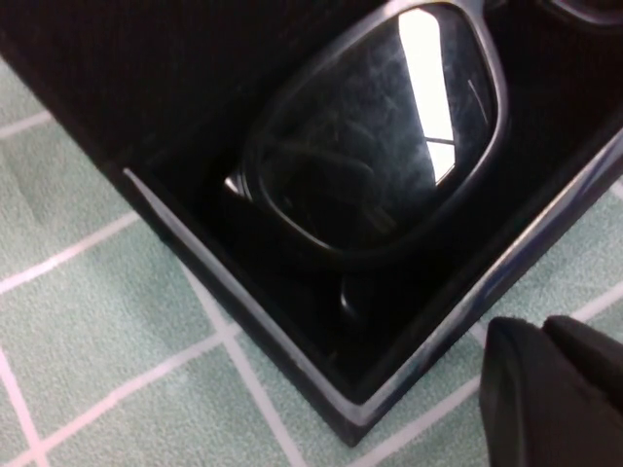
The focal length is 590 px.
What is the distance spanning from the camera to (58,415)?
14.5 cm

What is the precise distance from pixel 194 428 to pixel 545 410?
0.087 m

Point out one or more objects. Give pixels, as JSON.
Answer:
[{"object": "dark rectangular lens", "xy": [380, 136]}]

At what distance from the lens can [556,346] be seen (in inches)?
3.92

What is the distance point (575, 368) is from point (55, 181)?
0.473 ft

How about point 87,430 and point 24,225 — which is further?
point 24,225

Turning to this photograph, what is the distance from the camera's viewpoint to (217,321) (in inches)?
5.96

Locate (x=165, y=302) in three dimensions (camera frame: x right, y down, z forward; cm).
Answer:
(-3.7, 1.6, 15.4)

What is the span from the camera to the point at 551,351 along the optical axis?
98 mm

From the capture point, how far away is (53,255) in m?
0.162

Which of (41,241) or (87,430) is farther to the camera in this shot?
(41,241)

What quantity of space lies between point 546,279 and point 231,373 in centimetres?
8.3

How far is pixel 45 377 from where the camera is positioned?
14.9cm

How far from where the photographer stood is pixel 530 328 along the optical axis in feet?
0.349

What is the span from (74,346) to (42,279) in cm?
2.2

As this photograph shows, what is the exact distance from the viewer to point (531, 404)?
82 mm

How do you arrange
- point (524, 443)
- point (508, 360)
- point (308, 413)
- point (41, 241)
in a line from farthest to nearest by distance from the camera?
point (41, 241), point (308, 413), point (508, 360), point (524, 443)

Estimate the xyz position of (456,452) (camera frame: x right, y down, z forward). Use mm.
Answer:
(34, 49, 136)
